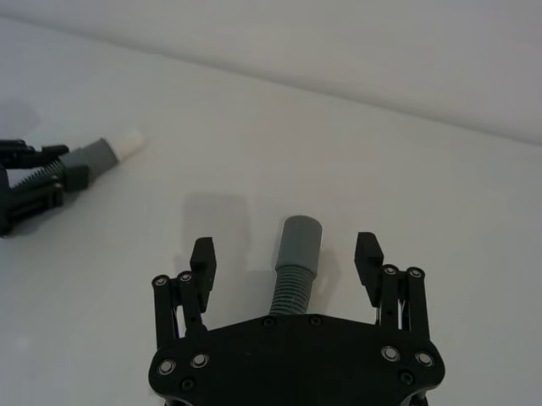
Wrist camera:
the spot at pixel (x=257, y=159) observed depth ... 31.0 cm
viewer distance to the spot at pixel (x=354, y=273) ... 25.1 cm
estimated depth of the spot at pixel (x=149, y=244) ... 25.8 cm
the spot at pixel (x=428, y=263) observed depth ... 25.7 cm
the spot at pixel (x=354, y=68) depth estimate ... 33.9 cm
